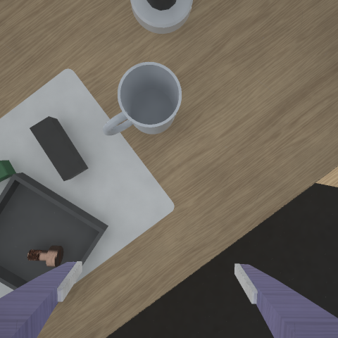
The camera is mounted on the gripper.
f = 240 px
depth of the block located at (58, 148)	33.5 cm
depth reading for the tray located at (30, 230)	36.6 cm
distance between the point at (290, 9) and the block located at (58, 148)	40.1 cm
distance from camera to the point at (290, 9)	36.3 cm
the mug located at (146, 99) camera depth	35.9 cm
